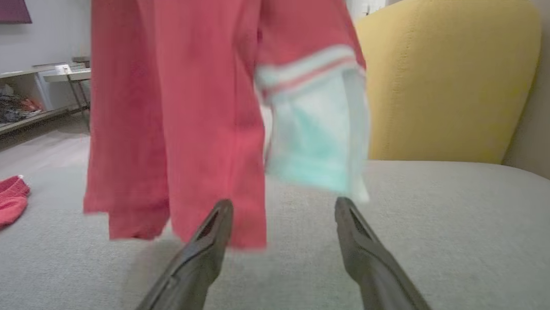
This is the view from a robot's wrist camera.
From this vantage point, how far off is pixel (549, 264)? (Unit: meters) around 0.238 metres
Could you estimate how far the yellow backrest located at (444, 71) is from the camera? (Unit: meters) around 0.516 metres
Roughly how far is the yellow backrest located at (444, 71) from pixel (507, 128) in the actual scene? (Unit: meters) around 0.197 metres
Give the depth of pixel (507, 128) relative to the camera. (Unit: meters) around 0.539 metres
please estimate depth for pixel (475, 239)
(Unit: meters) around 0.274 metres
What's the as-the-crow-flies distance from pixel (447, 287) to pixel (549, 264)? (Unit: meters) around 0.120 metres
